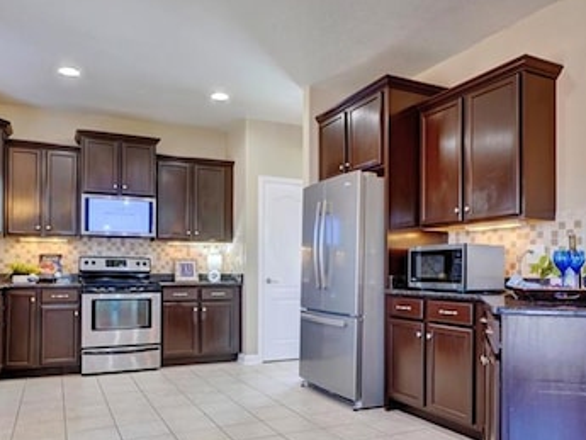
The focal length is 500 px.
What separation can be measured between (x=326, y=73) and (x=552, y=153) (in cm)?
211

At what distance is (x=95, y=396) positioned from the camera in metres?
4.03

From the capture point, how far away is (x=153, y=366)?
16.8 feet

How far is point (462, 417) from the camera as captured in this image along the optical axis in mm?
3048

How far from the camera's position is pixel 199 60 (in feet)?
14.3

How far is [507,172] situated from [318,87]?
2238 mm

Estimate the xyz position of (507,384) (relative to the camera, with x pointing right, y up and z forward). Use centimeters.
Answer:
(84, -65, 192)

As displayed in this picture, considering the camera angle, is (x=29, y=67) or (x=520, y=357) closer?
(x=520, y=357)

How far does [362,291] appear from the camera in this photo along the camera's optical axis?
384 cm

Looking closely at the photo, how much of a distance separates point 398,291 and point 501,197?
3.26 ft

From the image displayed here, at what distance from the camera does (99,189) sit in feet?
17.6

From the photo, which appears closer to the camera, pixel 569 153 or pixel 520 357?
pixel 520 357

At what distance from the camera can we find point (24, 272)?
16.8 ft

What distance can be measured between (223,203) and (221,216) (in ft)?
0.55

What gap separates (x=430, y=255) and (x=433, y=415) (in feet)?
3.68

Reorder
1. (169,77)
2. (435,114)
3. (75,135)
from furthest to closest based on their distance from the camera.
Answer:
(75,135) → (169,77) → (435,114)

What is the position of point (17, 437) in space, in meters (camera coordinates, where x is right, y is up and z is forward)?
(-1.74, -1.37, 3.01)

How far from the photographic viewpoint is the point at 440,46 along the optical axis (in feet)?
13.5

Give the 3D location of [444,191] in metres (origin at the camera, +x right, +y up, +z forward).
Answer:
(1.13, 0.20, 3.80)

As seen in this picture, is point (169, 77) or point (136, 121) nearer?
point (169, 77)

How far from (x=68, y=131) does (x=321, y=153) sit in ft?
9.64

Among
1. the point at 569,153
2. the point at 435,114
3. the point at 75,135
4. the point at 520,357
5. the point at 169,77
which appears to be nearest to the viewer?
the point at 520,357

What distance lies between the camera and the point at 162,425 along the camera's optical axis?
3.29m
